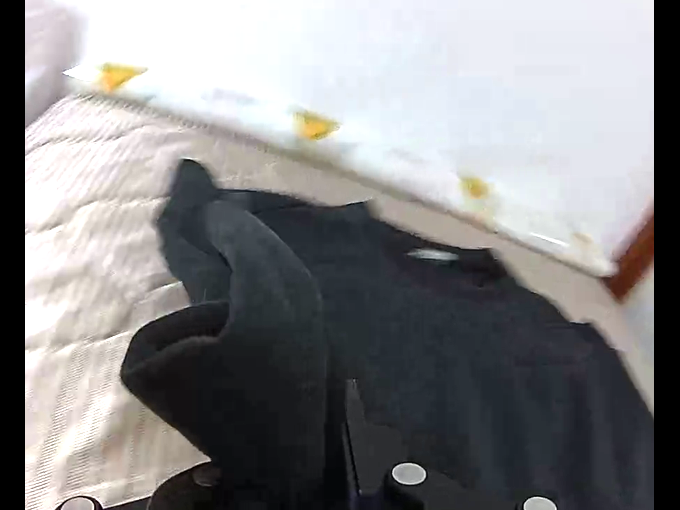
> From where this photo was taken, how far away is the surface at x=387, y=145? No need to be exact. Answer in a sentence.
Its depth is about 55 centimetres.
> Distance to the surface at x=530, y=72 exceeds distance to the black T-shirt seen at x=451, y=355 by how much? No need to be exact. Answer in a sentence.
The surface at x=530, y=72 is farther by 21 centimetres.
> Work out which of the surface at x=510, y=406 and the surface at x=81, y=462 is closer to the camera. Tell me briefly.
The surface at x=81, y=462.
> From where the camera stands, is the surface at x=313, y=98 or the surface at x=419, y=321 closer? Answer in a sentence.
I'd say the surface at x=419, y=321.
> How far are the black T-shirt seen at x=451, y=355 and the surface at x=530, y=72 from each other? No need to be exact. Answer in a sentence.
I'd say 44 centimetres.
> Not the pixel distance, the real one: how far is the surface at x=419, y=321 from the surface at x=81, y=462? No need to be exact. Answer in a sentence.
It's about 26 centimetres.
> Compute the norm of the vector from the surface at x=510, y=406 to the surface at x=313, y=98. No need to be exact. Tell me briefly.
Approximately 42 centimetres.
